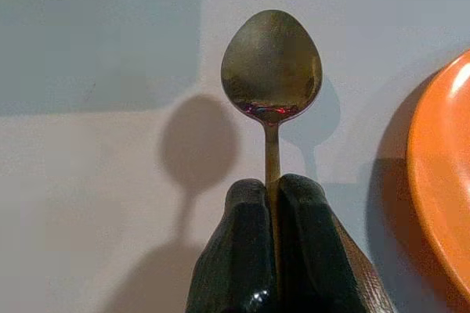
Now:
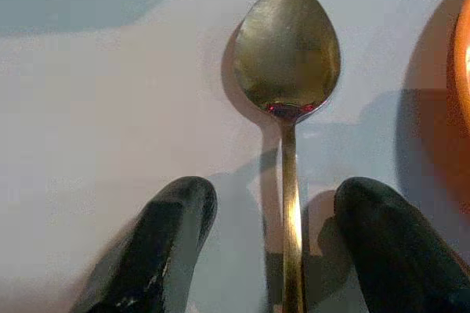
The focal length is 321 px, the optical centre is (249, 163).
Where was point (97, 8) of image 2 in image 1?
[136, 98]
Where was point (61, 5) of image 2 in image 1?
[108, 93]
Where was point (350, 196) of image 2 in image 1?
on the gripper
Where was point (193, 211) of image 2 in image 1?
on the gripper
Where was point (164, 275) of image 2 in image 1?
on the gripper
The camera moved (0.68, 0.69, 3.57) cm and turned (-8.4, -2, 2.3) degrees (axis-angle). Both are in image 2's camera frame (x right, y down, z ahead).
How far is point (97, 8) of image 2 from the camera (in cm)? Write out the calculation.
Same point in image 1: (136, 98)
Lens distortion: small
Corrected for the turn = (136, 98) rotated by (8.4, 2, -2.3) degrees = (141, 53)
Shift in y = 53 − 8 = 45 px
Pixels from centre = 53 − 163 = -110 px
Depth = (focal length × move down − pixels from centre × move ahead) / shift = (321 × 0.69 − (-110) × 3.57) / 45 = (221.49 − (-392.7)) / 45 = 614.19 / 45 = 13.6 cm
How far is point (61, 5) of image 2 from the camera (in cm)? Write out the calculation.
Same point in image 1: (108, 93)
Lens distortion: small
Corrected for the turn = (108, 93) rotated by (8.4, 2, -2.3) degrees = (112, 49)
Shift in x = 112 − 61 = 51 px
Pixels from centre = 112 − 249 = -137 px
Depth = (focal length × move right − pixels from centre × move ahead) / shift = (321 × 0.68 − (-137) × 3.57) / 51 = (218.28 − (-489.09)) / 51 = 707.37 / 51 = 13.9 cm
